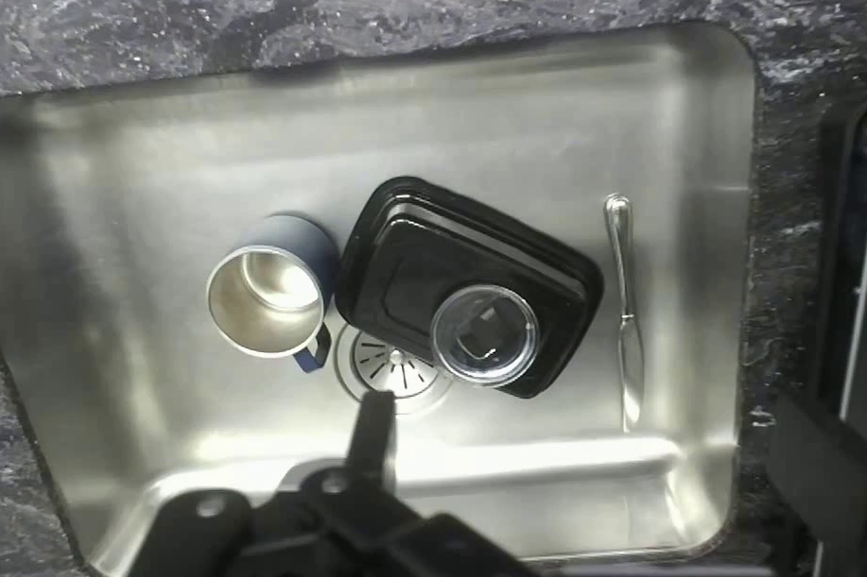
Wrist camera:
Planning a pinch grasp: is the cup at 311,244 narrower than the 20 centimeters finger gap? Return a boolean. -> True
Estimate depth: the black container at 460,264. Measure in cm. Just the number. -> 55.5
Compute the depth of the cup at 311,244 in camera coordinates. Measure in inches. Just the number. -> 21.5
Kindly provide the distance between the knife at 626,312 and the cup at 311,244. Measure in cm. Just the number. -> 28.0
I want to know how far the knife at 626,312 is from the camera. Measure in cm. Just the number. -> 61.9
